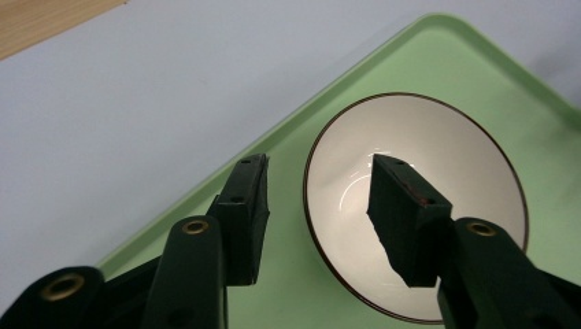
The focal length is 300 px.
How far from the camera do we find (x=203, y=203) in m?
0.220

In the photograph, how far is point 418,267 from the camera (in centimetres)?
7.9

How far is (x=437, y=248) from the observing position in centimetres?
7.8

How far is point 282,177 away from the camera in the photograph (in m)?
0.245

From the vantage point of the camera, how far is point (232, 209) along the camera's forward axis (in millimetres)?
76
